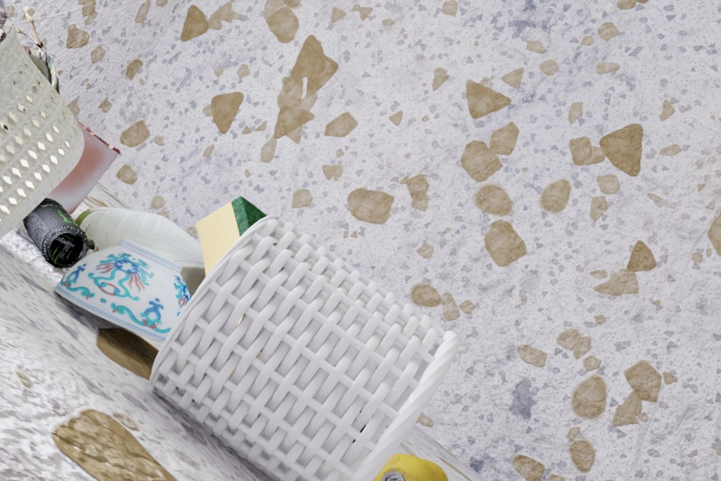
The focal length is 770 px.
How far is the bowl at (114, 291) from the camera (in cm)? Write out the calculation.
Edge pixels: (77, 261), (181, 313)
True size: about 11.5 cm
Size in pixels = sqrt((181 - 77)^2 + (313 - 261)^2) = 116 px
Distance = focal length * true size / size in pixels = 770 * 11.5 / 116 = 76.3 cm
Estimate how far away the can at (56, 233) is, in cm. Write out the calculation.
Edge pixels: (33, 209), (77, 261)
True size: about 8.0 cm
Size in pixels = sqrt((77 - 33)^2 + (261 - 209)^2) = 68 px
Distance = focal length * true size / size in pixels = 770 * 8.0 / 68 = 90.6 cm
